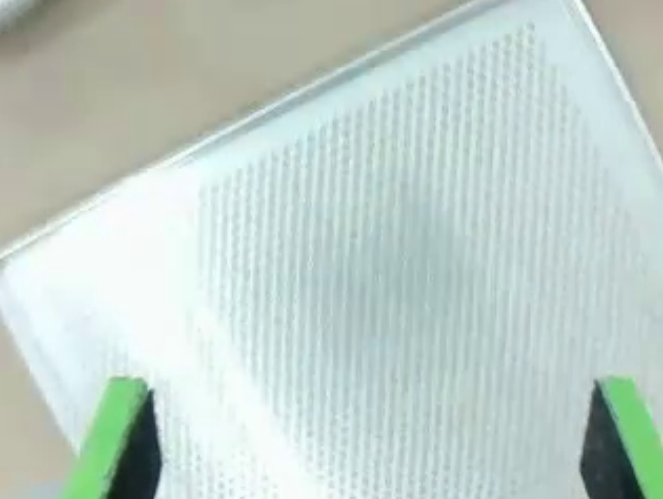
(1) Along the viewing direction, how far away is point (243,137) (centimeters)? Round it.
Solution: Point (243,137) sits about 44 cm away.
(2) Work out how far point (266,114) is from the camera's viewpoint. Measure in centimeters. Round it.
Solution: Somewhere near 43 cm.
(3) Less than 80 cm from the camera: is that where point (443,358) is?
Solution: yes
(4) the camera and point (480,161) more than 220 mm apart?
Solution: yes
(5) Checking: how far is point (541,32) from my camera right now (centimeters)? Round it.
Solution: Close to 42 cm.
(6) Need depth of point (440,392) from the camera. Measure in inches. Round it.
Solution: The depth is 18 in.
